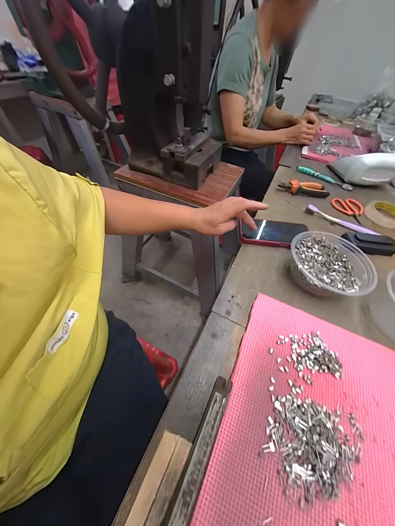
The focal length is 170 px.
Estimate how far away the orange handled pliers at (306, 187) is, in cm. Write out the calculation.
Edge pixels: (277, 185), (328, 192)
Physical size across the line of sight ~ 16.3 cm
Size in pixels = sqrt((328 - 277)**2 + (192 - 185)**2) = 51 px
Depth = focal length * physical size / size in pixels = 170 * 16.3 / 51 = 54.3 cm
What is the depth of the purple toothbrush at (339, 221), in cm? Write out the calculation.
Edge pixels: (307, 206), (375, 235)
Physical size across the line of sight ~ 19.3 cm
Size in pixels = sqrt((375 - 307)**2 + (235 - 206)**2) = 74 px
Depth = focal length * physical size / size in pixels = 170 * 19.3 / 74 = 44.3 cm
